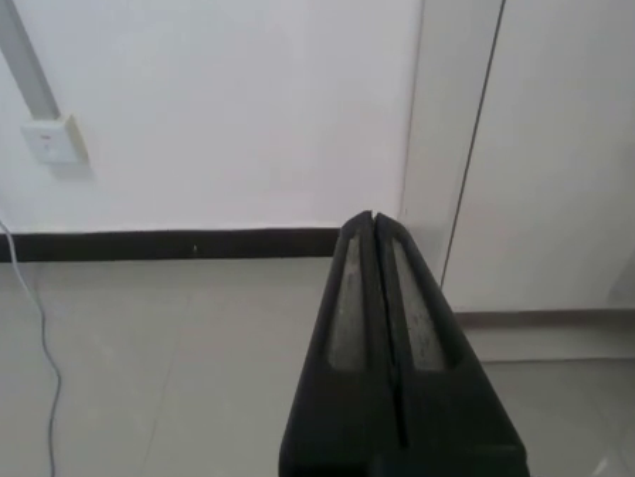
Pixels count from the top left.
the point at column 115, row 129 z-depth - 0.714 meters
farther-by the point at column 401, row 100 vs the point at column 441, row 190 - 0.150 meters
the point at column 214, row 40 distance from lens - 0.643 meters
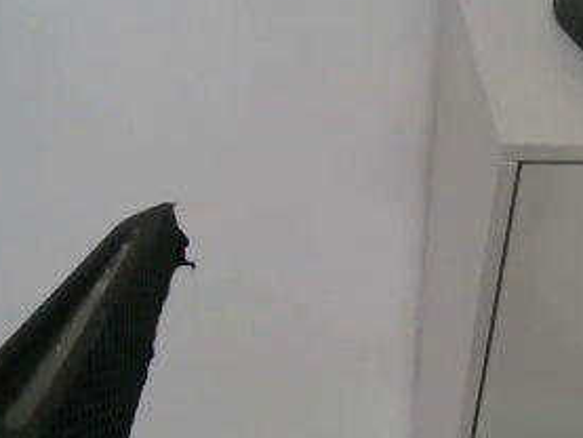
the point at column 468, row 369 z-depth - 0.387 meters
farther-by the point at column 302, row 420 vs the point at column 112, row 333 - 0.756 meters
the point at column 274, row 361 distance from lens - 0.794 meters
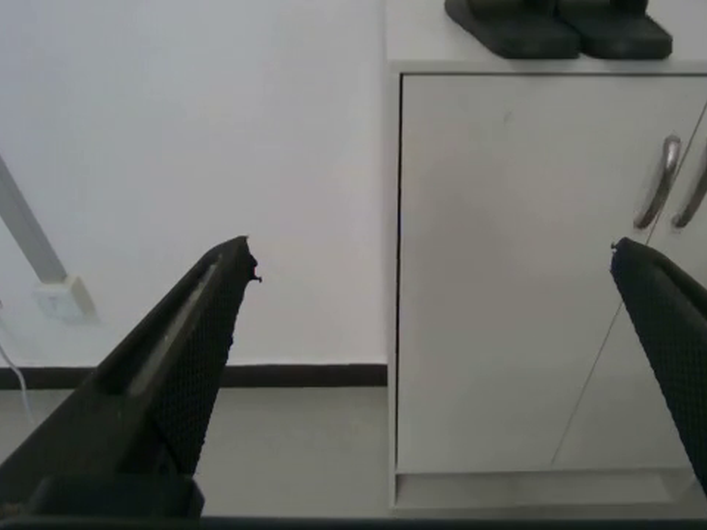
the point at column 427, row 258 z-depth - 0.444 meters
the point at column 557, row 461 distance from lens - 0.715 meters
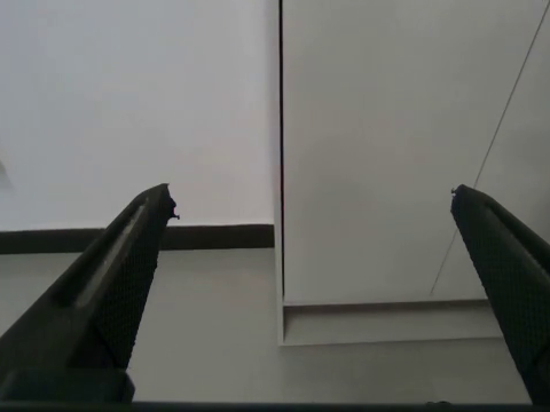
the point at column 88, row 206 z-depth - 0.759 meters
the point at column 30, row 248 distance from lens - 0.803 meters
